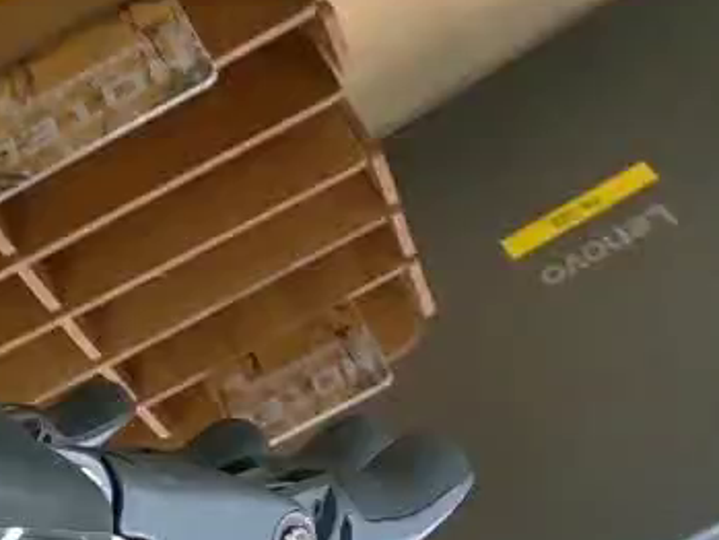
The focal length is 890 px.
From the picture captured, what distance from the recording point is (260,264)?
266 mm

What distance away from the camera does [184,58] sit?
19.0 centimetres

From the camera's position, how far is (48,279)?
0.242m

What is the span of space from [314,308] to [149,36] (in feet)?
0.381

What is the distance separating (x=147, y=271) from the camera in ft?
0.805

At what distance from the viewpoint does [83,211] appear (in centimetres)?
23.1

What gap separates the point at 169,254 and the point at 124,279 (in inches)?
0.57

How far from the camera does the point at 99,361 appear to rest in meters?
0.258

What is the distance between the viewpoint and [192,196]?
25.2cm

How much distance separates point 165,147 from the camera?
0.779ft

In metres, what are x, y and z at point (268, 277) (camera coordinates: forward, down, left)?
(0.266, 0.002, 0.028)

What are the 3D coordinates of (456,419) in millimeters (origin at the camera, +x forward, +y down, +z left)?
(390, 62, -39)

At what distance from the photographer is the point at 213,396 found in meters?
0.279

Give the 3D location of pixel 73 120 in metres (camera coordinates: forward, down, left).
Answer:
(0.188, -0.033, 0.063)
